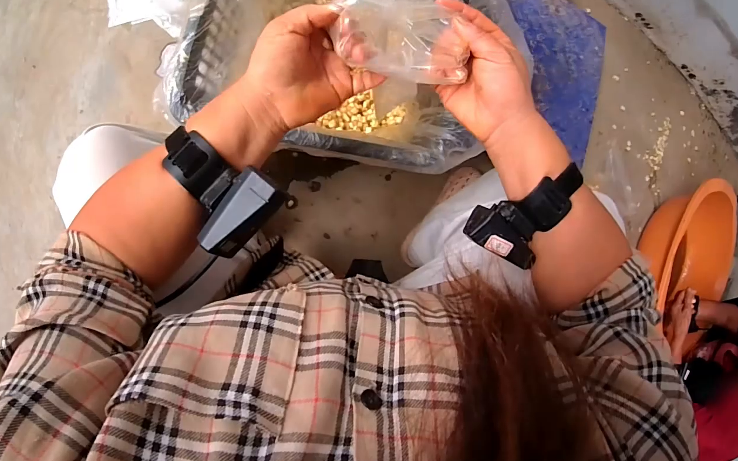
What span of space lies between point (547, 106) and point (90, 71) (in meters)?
0.982

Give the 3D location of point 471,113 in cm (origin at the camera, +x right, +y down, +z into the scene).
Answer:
(8.7, -9.4, 27.8)

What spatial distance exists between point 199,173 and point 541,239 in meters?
0.274

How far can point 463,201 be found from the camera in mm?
660

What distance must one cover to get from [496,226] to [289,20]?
230 mm

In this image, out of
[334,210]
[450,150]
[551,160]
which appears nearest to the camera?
[551,160]

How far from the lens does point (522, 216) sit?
28.6cm

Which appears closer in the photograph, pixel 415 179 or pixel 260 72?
pixel 260 72

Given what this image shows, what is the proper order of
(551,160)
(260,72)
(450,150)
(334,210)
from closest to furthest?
(260,72)
(551,160)
(450,150)
(334,210)

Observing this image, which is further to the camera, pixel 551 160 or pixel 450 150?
pixel 450 150

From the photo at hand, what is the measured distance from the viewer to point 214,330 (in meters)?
0.176

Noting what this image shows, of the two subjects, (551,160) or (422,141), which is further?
(422,141)

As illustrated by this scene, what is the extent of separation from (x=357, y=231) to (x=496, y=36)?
49.8 centimetres

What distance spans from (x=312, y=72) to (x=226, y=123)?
3.18 inches

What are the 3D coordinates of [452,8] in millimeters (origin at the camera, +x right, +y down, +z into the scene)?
(75, -179, 250)

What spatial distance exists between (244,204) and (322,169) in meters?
0.471

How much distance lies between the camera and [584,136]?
643mm

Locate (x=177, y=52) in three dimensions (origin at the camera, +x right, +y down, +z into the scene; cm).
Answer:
(-23.1, -21.4, 35.4)

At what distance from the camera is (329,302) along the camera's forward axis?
21.8 centimetres

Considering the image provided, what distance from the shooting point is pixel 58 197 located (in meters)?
0.257

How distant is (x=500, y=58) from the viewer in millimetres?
242

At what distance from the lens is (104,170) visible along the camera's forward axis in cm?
23.9

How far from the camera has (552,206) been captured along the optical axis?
257mm
